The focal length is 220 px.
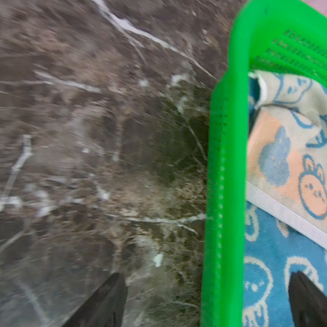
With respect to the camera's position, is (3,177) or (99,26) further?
(99,26)

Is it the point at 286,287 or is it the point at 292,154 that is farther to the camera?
the point at 292,154

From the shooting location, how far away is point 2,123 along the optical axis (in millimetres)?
187

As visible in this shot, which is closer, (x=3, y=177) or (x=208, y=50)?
(x=3, y=177)

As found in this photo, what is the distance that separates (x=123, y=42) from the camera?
0.219 meters

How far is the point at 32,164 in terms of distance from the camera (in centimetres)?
19.0

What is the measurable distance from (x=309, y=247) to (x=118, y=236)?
18.0cm

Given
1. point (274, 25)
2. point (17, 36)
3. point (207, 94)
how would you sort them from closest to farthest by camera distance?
point (274, 25), point (17, 36), point (207, 94)

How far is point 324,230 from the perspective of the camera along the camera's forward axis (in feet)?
0.649

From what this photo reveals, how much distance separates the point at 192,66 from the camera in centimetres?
24.1

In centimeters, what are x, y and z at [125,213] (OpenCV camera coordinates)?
(-3.2, 4.2, 20.8)

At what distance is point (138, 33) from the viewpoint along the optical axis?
22.4 centimetres

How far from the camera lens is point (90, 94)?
0.207 metres

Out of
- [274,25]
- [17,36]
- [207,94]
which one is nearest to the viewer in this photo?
[274,25]

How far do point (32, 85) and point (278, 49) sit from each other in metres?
0.216

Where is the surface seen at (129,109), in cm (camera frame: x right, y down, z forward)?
(-3.0, -4.8, 21.6)

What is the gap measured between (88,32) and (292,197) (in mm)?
238

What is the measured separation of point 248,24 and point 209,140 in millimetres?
107

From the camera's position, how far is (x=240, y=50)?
144 millimetres

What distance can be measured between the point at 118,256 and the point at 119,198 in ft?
0.156

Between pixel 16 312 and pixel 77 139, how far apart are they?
0.409 feet

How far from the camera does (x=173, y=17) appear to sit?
238 millimetres

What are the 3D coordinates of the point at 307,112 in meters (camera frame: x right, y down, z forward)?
(0.165, -0.055, 0.222)
